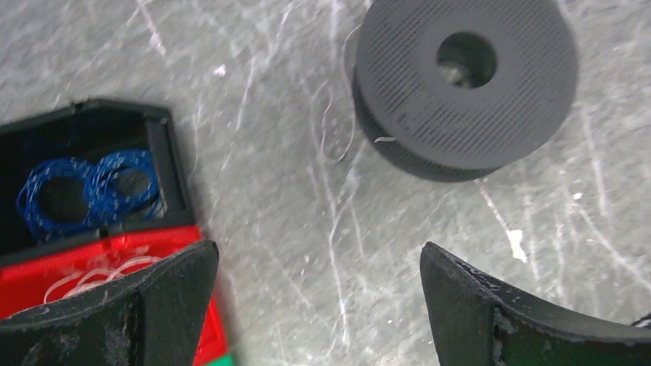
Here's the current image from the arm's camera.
fingertip approach distance the black round two-flanged plastic spool: 19.1 centimeters
lateral correction for the black round two-flanged plastic spool: right
